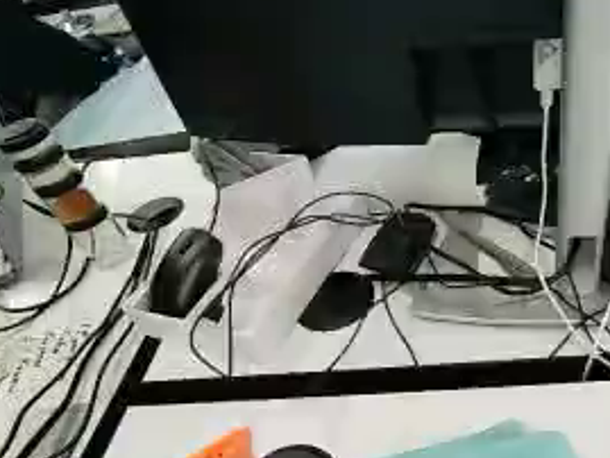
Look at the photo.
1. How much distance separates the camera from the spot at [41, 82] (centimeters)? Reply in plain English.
The distance between the lens and the spot at [41, 82] is 340.8cm.
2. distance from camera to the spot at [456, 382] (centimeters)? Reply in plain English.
Along the camera's viewing axis, the spot at [456, 382] is 46.5cm out.
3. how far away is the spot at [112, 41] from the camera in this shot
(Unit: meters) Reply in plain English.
The z-distance from the camera to the spot at [112, 41] is 4.187m.
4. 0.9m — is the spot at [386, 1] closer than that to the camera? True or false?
true
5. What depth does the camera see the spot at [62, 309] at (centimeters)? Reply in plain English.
The z-distance from the camera to the spot at [62, 309] is 79.1cm.
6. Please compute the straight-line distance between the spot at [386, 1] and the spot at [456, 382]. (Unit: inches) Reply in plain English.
The distance of the spot at [386, 1] from the spot at [456, 382] is about 12.4in.
